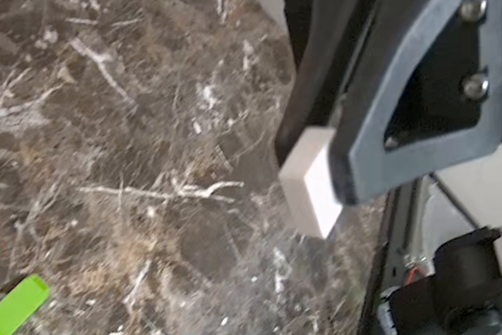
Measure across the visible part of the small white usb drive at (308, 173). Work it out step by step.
Physical size ~ 2.3 cm
Endpoints: (304, 129), (316, 237)
Size in pixels = sqrt((316 - 304)**2 + (237 - 129)**2) = 109 px
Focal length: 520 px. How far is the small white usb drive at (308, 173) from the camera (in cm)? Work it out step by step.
Depth = focal length * physical size / size in pixels = 520 * 2.3 / 109 = 11.0 cm
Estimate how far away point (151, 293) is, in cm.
40.1
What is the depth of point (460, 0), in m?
0.132
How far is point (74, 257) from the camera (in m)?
0.371
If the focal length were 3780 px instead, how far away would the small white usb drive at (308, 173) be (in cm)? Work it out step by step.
Depth = focal length * physical size / size in pixels = 3780 * 2.3 / 109 = 79.8 cm
